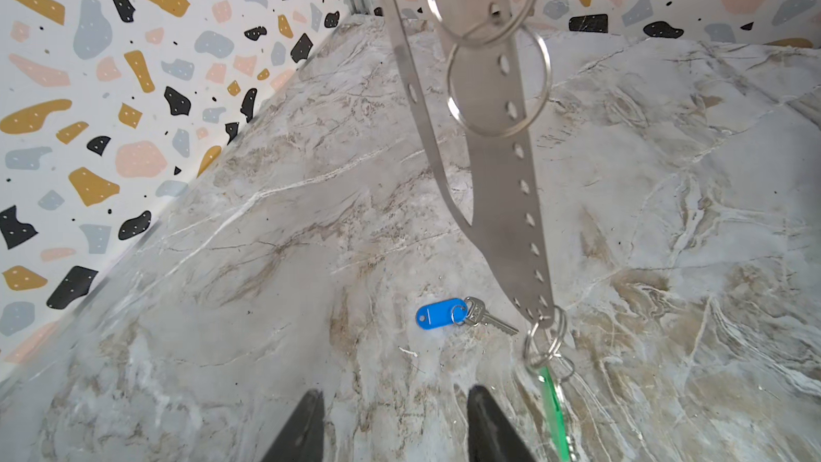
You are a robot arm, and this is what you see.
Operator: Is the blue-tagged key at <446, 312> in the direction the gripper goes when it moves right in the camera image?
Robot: yes
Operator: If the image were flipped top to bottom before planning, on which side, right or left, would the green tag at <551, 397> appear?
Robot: right
